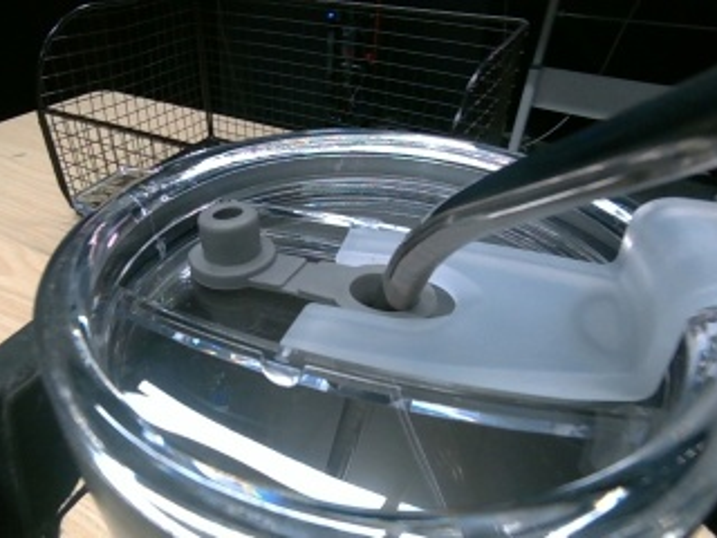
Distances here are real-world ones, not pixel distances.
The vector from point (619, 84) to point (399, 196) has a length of 2040 mm.
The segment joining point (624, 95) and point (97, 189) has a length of 1940 mm.
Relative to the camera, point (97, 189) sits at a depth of 448 mm.
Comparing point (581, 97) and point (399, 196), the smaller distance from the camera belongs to point (399, 196).
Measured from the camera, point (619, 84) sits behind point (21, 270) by 1488 mm.
